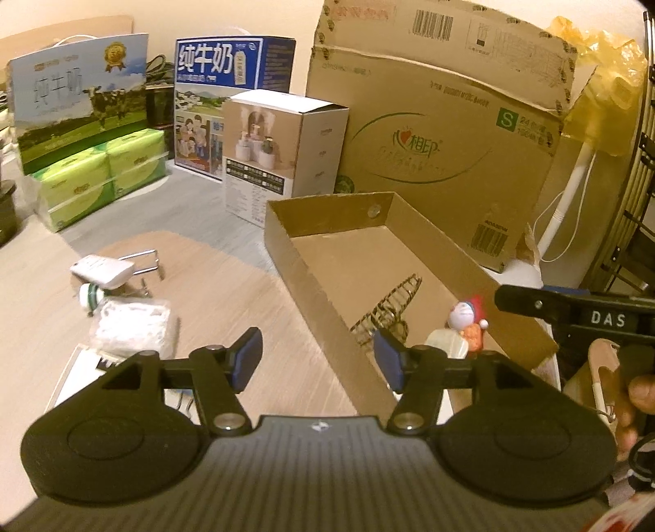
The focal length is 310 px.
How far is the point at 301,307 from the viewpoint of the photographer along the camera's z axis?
1.055ft

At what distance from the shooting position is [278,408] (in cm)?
23.8

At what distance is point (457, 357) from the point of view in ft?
0.863

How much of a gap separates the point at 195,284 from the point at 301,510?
33.3 centimetres

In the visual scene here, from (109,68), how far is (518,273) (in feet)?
2.650

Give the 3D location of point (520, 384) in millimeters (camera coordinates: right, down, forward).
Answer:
(59, 37, 70)

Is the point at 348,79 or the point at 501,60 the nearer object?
the point at 501,60

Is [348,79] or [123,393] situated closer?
[123,393]

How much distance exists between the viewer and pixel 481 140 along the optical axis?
0.364m

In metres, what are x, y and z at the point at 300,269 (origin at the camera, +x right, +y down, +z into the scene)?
(-0.019, 0.010, 0.302)

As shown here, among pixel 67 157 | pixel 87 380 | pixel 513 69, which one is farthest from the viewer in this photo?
pixel 67 157

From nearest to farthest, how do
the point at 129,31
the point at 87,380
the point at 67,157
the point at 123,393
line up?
the point at 123,393, the point at 87,380, the point at 67,157, the point at 129,31

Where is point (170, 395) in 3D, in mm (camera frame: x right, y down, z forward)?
(-130, 119, 225)

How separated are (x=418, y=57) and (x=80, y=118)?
548 millimetres

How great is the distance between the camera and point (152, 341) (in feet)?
0.801

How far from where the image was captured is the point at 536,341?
10.85 inches

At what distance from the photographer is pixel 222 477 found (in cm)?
4.3

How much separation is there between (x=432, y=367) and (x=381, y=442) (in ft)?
0.132

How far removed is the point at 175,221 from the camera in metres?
0.429

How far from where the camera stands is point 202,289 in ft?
1.093

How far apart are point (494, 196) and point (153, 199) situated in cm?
55.5

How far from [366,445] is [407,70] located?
0.449 metres
